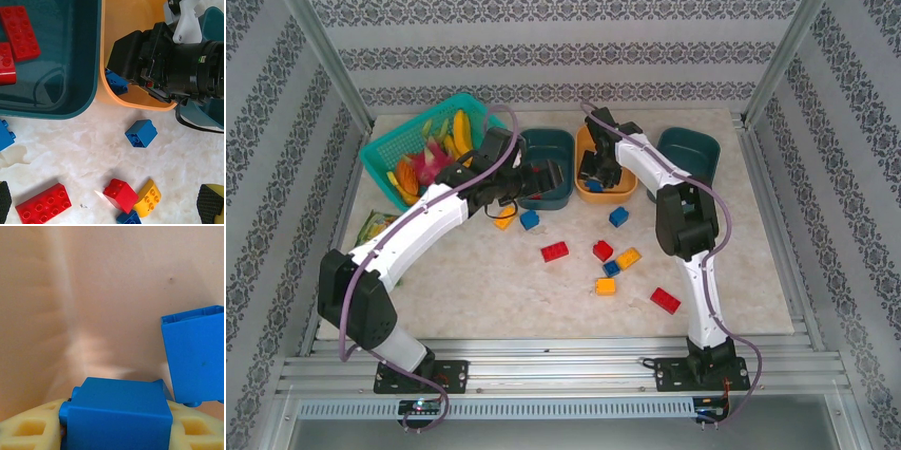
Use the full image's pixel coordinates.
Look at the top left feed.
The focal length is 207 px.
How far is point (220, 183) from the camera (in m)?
0.505
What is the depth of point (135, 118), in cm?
37.5
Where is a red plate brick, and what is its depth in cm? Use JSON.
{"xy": [43, 207], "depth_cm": 25.9}
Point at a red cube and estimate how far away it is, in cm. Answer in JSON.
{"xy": [120, 195], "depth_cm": 30.7}
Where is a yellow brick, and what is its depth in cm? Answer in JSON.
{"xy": [149, 197], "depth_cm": 34.8}
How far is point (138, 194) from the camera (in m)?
0.361
